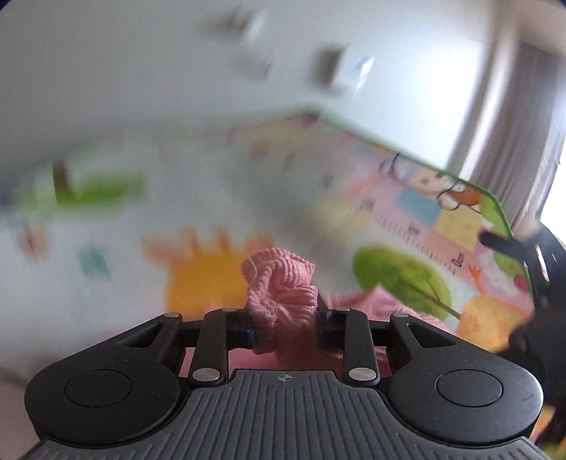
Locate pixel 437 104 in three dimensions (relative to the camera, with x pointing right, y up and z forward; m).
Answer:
(0.790, 0.683, 1.074)

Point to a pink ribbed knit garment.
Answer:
(279, 287)

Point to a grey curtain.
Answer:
(524, 117)

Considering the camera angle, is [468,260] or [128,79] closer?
[468,260]

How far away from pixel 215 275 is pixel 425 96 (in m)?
1.266

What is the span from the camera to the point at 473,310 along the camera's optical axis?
0.310 metres

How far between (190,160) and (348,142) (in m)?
0.398

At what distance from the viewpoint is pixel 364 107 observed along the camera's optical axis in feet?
3.006

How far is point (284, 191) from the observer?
0.493m

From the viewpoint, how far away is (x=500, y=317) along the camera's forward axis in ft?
0.976

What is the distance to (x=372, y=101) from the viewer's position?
0.914m

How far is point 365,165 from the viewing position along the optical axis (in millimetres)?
593

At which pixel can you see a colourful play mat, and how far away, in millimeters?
(198, 276), 284 millimeters

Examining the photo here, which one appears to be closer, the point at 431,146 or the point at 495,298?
the point at 495,298

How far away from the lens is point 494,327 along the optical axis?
28.4 cm

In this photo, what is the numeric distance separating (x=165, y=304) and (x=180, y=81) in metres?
0.638

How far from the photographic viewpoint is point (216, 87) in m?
0.660

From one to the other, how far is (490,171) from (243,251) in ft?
7.197

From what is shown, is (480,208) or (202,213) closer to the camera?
(202,213)

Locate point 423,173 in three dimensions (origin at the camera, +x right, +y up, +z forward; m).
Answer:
(0.339, 0.153, 0.567)
